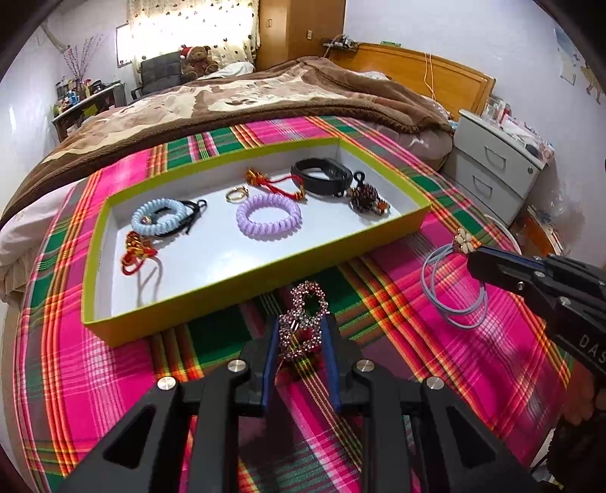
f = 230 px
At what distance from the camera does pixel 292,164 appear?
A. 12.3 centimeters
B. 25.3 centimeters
B.
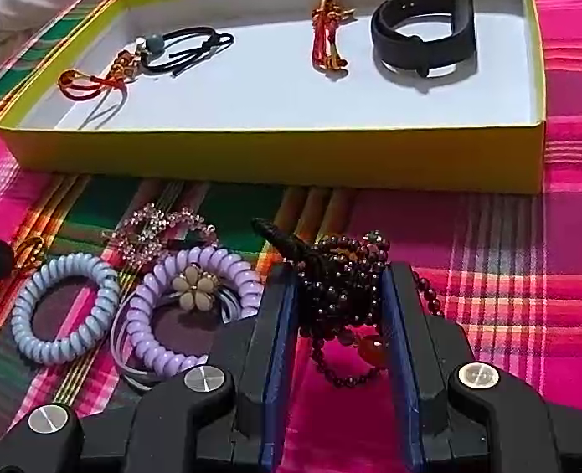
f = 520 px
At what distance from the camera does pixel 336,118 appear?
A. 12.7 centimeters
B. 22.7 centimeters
B.
